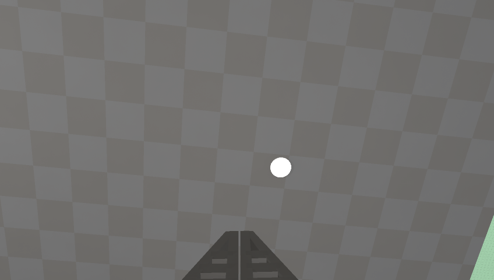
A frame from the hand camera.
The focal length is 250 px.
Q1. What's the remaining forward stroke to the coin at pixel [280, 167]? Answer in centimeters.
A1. 18 cm

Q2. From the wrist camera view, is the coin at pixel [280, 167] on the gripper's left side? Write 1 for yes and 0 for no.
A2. 0

